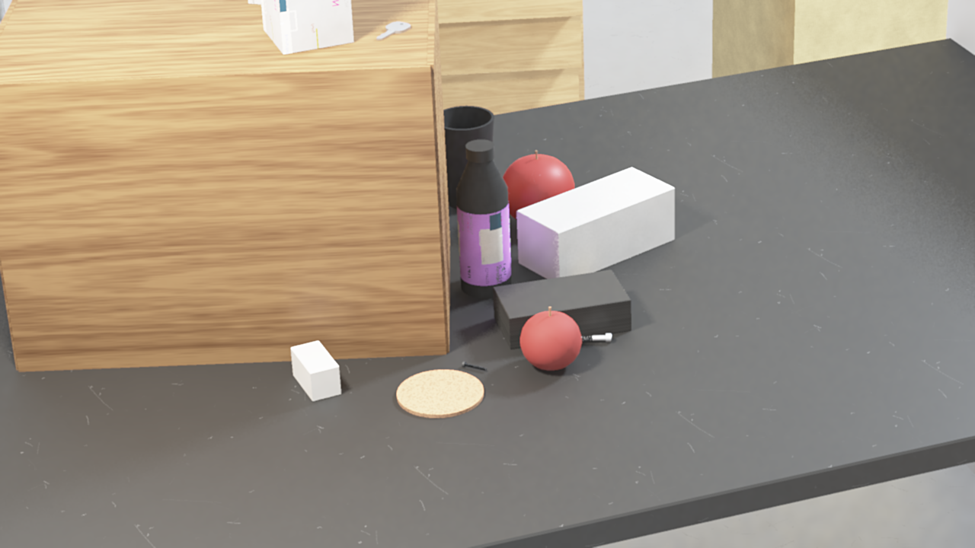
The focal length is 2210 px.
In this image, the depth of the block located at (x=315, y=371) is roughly 2.2 m.
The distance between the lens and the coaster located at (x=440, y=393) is 2.2 m.
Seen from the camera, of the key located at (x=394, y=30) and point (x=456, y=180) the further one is point (x=456, y=180).
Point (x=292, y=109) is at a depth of 2.1 m.
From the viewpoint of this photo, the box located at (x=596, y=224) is 2.4 m away.
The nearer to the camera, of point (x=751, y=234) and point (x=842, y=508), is point (x=751, y=234).
